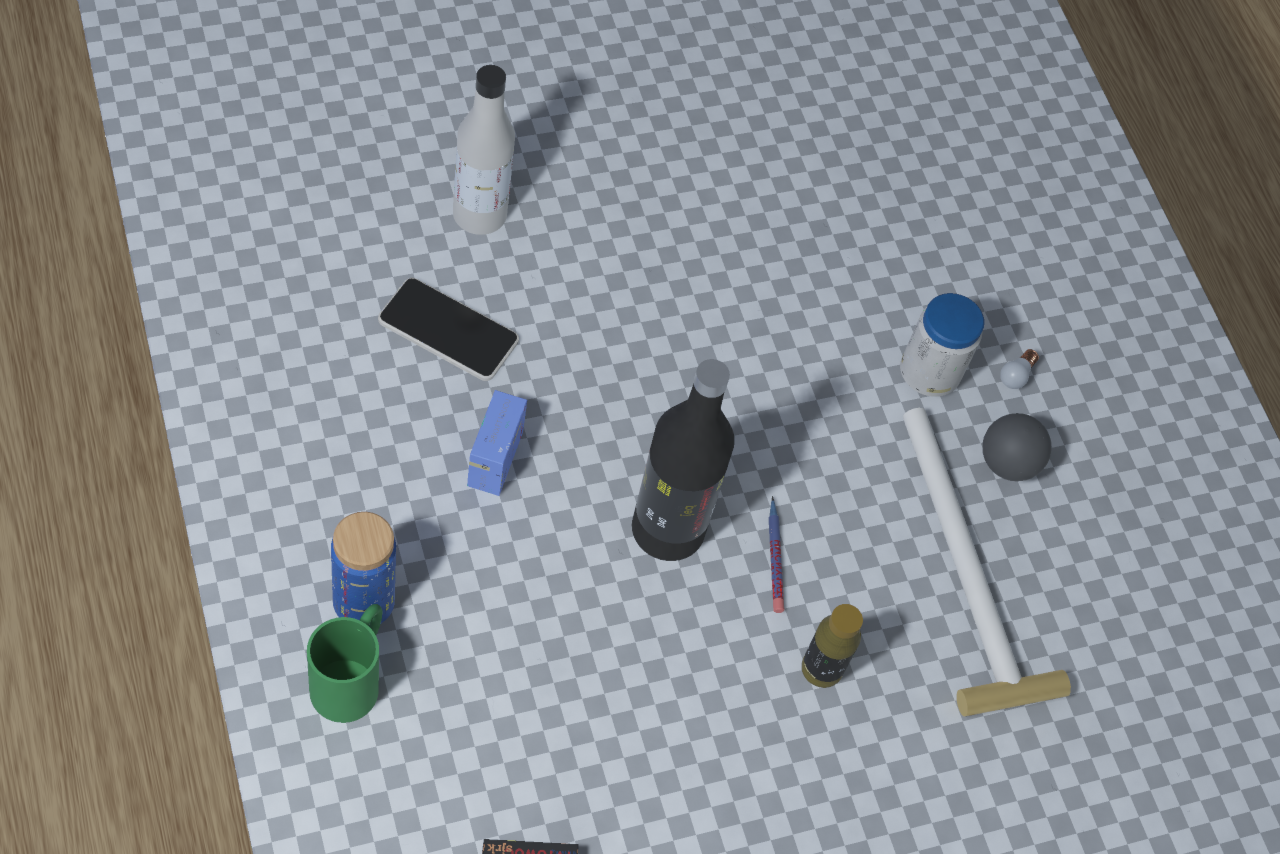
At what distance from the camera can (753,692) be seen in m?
1.934

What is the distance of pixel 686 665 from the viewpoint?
1.940 metres

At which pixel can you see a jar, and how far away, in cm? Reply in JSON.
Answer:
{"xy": [942, 344], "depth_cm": 204.5}

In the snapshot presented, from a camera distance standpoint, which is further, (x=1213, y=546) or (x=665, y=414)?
(x=1213, y=546)

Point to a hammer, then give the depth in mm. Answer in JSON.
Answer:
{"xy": [977, 591], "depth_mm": 1991}

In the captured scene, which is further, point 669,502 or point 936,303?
point 936,303

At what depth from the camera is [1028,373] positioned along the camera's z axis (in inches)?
83.98

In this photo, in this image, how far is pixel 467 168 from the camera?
6.805ft

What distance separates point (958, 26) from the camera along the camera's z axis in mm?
2406

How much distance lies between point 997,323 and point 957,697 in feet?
1.505

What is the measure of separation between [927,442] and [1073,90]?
56.4 centimetres

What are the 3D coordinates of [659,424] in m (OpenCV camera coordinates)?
(0.018, -0.002, 1.848)

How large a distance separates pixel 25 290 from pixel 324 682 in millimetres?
1574

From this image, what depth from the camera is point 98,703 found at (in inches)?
110.60

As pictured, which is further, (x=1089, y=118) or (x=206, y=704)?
(x=206, y=704)

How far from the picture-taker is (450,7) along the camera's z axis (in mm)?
2325

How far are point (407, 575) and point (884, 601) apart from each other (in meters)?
0.480

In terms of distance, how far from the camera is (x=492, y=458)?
6.404 ft

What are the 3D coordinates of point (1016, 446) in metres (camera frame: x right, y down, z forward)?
(0.387, 0.020, 2.035)
